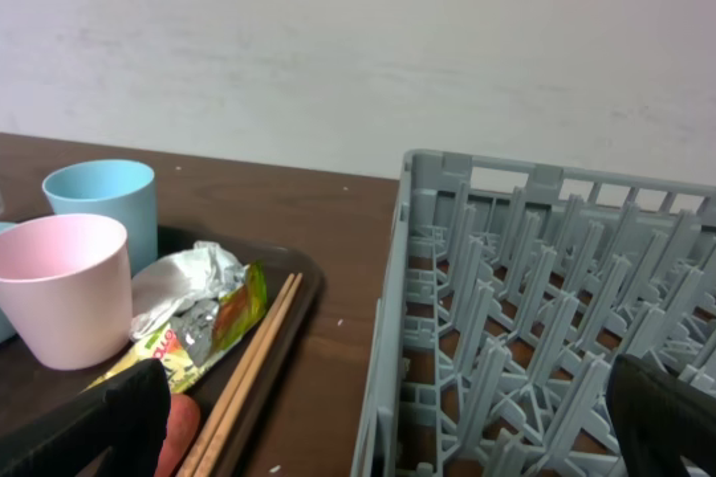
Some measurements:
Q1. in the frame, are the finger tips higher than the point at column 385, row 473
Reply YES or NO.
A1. YES.

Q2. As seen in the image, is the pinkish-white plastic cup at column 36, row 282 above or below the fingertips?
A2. Above.

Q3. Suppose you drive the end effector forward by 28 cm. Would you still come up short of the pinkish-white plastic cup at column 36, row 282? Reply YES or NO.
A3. NO.

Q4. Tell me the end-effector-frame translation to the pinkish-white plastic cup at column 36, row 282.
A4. 20 cm left, 5 cm down and 13 cm forward.

